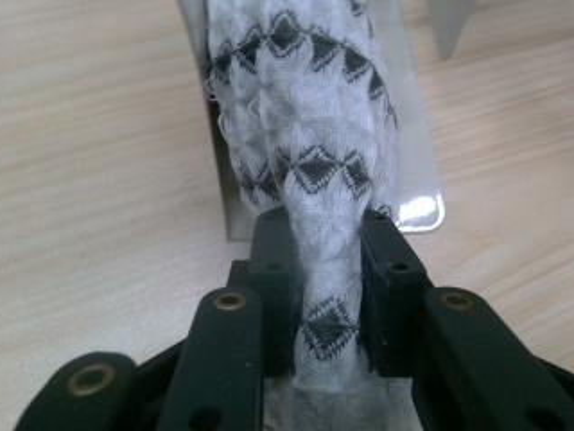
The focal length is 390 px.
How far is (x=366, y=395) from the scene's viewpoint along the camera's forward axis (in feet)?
0.271

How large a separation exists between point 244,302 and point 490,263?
113mm

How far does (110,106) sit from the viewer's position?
16.3 cm

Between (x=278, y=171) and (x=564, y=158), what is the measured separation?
0.460 feet

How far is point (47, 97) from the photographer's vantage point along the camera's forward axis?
162 millimetres

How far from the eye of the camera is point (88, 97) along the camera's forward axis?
164 millimetres

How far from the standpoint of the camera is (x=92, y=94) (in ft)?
0.539

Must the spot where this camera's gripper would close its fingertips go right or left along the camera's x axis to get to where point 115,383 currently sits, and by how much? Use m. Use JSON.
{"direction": "left", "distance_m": 0.033}

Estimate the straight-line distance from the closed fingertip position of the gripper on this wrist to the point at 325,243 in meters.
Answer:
0.026

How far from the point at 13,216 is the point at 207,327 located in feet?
0.389

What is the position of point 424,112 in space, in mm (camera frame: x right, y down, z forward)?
(60, -45, 170)

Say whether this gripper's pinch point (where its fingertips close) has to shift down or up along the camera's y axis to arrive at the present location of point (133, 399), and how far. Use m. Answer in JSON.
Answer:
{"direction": "down", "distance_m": 0.020}

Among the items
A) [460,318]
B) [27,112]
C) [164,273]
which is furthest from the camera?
[27,112]

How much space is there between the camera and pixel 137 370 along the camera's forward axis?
6.0 centimetres

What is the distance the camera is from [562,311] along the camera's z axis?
141 millimetres

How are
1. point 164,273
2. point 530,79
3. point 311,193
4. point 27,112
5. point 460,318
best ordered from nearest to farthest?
point 460,318 < point 311,193 < point 164,273 < point 27,112 < point 530,79

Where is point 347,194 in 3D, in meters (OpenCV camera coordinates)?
(0.014, -0.005, 0.091)

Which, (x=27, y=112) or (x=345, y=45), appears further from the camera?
(x=27, y=112)

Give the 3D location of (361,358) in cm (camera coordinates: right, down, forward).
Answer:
(1.6, 3.1, 8.4)

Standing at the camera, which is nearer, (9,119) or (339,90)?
(339,90)

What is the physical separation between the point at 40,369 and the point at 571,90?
243 mm

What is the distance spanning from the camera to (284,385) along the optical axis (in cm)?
8.2

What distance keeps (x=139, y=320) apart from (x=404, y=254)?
0.094 metres

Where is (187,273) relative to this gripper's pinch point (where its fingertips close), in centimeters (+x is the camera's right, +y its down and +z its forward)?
(-4.4, 1.3, 2.4)

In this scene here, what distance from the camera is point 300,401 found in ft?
0.267

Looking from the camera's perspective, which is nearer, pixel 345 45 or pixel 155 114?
pixel 345 45
